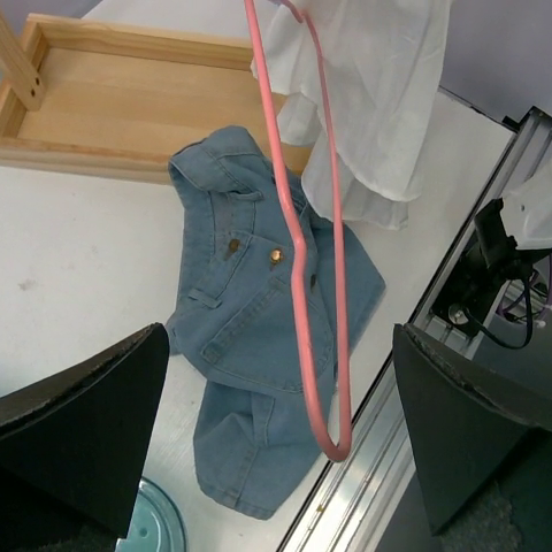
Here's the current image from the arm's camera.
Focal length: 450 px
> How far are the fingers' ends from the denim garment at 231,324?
~14.7 inches
